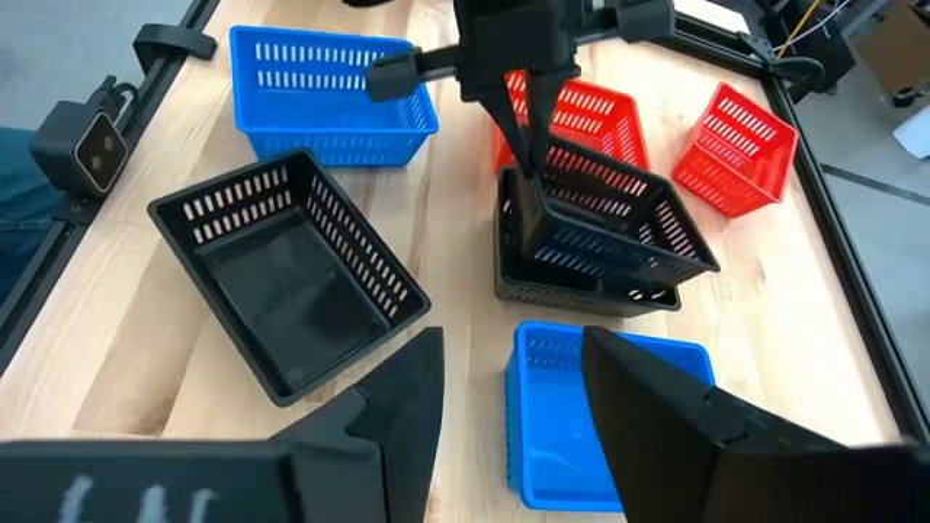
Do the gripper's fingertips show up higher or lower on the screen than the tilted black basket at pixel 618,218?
Lower.

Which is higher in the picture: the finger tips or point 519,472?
The finger tips.

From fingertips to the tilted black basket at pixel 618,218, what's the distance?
~353 mm.

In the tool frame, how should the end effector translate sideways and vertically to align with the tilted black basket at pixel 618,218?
Right 124 mm, then down 57 mm.

